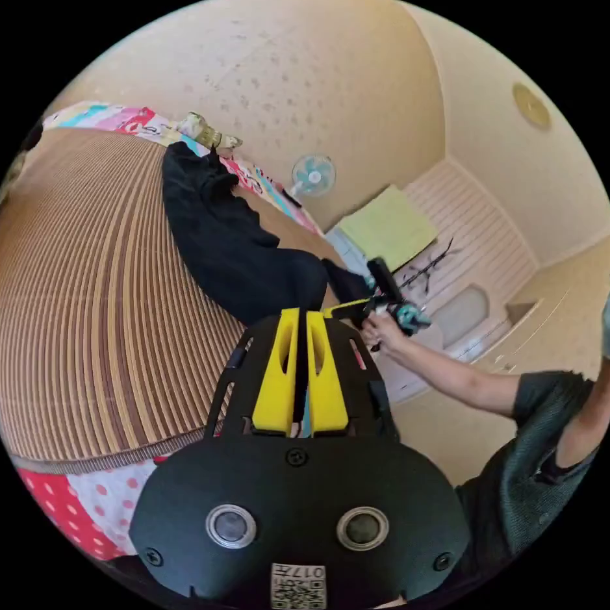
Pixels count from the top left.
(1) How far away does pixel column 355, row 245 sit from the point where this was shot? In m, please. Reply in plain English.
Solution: Along the camera's viewing axis, pixel column 355, row 245 is 2.671 metres out.
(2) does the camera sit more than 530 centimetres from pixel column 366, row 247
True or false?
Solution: false
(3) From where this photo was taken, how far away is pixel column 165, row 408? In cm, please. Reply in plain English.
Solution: The distance from the camera to pixel column 165, row 408 is 15.8 centimetres.
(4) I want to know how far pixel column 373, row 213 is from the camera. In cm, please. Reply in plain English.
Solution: The camera sees pixel column 373, row 213 at a depth of 258.8 centimetres.
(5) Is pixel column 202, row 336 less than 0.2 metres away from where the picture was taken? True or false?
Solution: false
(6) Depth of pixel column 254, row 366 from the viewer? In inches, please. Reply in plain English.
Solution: The z-distance from the camera to pixel column 254, row 366 is 3.2 inches.
